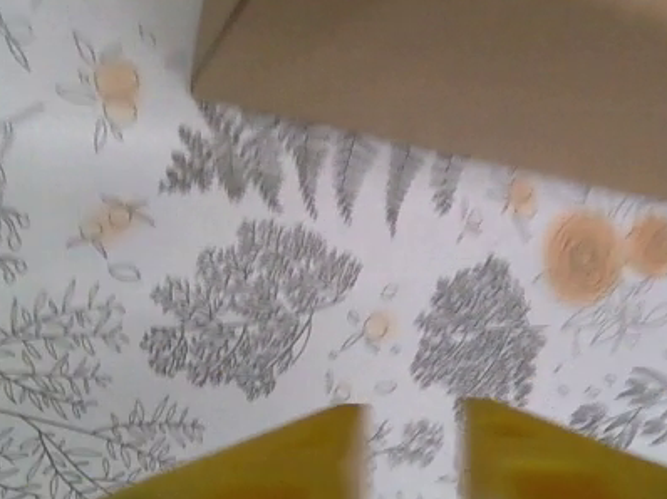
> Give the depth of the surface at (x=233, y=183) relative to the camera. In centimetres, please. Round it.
22 cm
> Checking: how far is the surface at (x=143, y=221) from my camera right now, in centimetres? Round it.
22 cm
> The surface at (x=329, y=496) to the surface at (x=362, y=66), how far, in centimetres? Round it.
10 cm
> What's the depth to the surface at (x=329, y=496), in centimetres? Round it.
7 cm
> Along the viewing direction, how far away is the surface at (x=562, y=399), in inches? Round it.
11 in
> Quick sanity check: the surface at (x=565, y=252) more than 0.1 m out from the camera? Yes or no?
Yes
